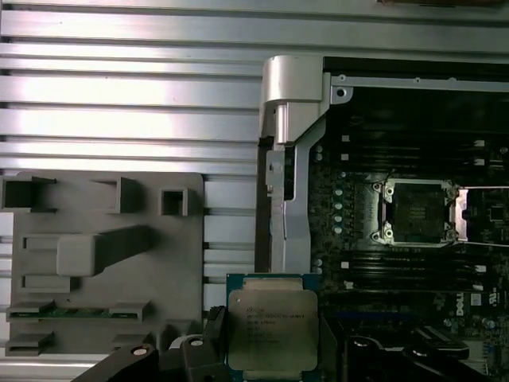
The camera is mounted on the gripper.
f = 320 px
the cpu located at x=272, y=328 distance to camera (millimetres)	149
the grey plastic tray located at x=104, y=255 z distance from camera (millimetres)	243
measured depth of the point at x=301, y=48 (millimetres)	376
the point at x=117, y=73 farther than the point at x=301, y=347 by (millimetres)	226
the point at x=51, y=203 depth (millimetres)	362
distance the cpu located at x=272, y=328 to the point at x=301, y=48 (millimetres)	333
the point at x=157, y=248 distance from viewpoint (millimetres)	362
